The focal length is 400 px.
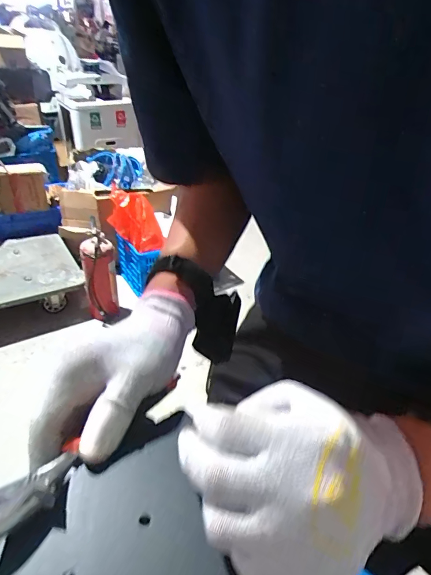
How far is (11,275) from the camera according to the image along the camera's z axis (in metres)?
1.729

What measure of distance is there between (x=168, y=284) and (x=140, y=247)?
1.601 meters

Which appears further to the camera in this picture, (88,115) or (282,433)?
(88,115)

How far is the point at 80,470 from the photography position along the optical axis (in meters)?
0.231

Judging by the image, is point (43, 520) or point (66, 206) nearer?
point (43, 520)

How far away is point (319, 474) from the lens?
17.5 cm

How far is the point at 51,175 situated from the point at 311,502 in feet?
9.236

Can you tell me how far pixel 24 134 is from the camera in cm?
251.5

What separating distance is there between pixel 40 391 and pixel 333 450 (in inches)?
64.99

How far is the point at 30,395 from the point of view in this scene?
1.572 meters

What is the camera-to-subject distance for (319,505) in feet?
0.563

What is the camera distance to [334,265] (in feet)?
1.121

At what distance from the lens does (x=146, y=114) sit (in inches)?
13.63

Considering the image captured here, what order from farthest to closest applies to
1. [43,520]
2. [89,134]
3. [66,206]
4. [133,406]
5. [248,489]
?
[89,134] → [66,206] → [133,406] → [43,520] → [248,489]

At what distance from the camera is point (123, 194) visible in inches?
72.79

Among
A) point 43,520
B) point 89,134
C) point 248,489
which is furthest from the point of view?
point 89,134

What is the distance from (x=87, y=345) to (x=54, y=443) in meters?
1.594

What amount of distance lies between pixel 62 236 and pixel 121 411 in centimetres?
192.7

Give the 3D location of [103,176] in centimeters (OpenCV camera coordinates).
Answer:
(-62.6, -62.0, 222.3)

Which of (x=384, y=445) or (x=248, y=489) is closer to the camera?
(x=248, y=489)

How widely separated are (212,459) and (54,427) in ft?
0.388

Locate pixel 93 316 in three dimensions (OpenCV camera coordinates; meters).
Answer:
(-0.552, 0.132, 1.802)

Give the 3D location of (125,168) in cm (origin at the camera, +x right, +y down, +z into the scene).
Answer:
(-51.8, -68.8, 228.9)
